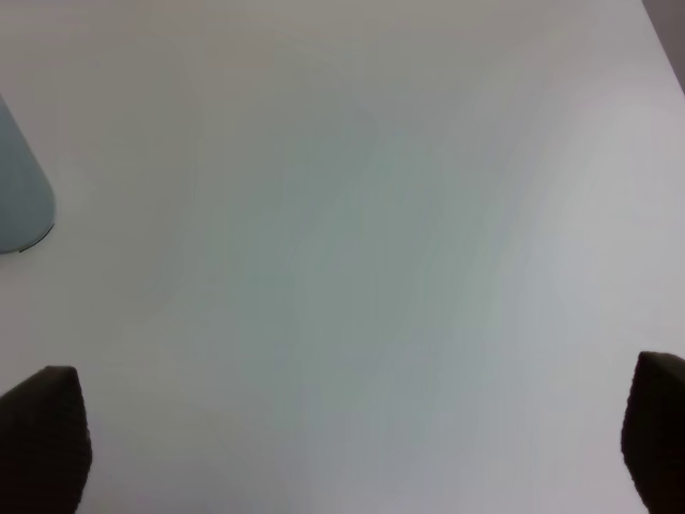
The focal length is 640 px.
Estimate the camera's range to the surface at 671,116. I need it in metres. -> Somewhere near 0.545 metres.
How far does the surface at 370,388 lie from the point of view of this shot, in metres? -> 0.395 metres.
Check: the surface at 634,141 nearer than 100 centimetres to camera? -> yes
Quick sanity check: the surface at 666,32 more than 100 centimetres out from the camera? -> no
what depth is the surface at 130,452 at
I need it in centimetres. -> The camera is 37.0 centimetres from the surface at 130,452.
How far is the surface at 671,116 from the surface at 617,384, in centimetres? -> About 26.7 centimetres.
